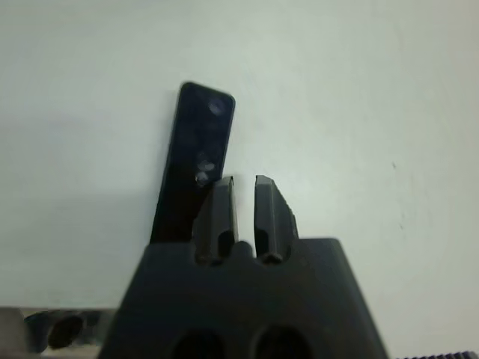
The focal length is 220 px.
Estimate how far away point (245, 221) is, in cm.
13.5
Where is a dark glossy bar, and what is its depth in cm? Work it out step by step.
Pixel: (193, 160)
Edges: (166, 161), (222, 172)
Size in pixels = sqrt((222 - 166)^2 + (172 - 161)^2) = 57 px
Real size ≈ 2.9 cm
Depth = focal length * real size / size in pixels = 220 * 2.9 / 57 = 11.2 cm
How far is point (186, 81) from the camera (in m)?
0.121
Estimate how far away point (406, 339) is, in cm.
18.5
